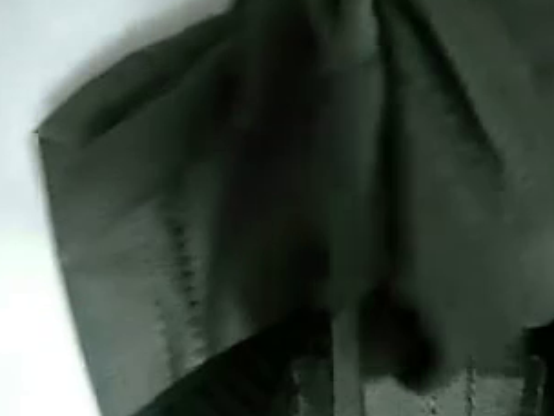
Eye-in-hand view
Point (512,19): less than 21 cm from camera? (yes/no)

Yes

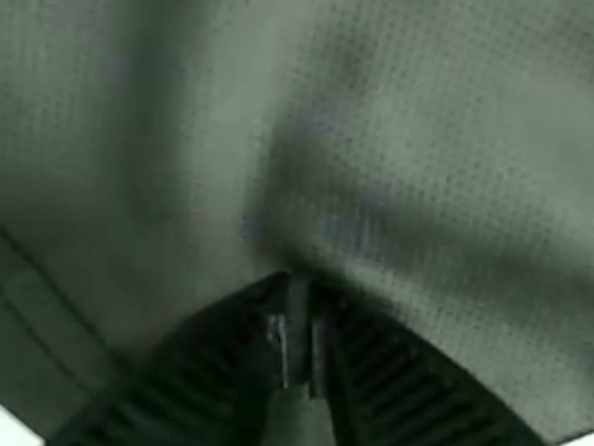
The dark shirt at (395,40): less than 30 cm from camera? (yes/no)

Yes

